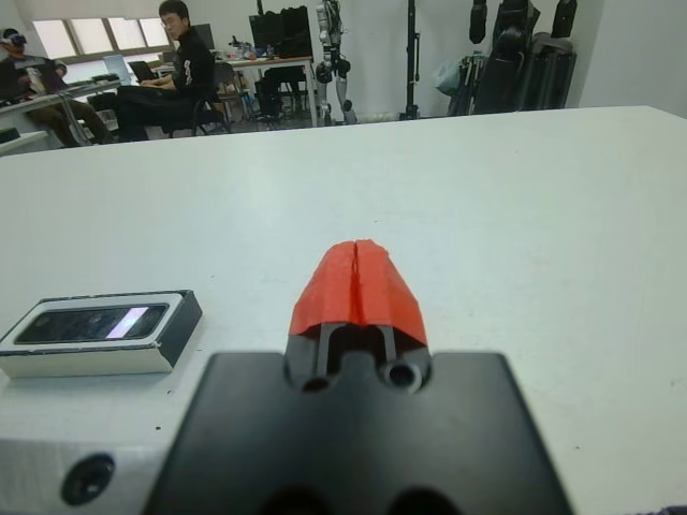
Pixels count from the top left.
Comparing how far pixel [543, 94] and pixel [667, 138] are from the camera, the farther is pixel [543, 94].
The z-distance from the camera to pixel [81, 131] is 2.12m.
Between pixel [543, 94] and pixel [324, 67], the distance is 1.52m.
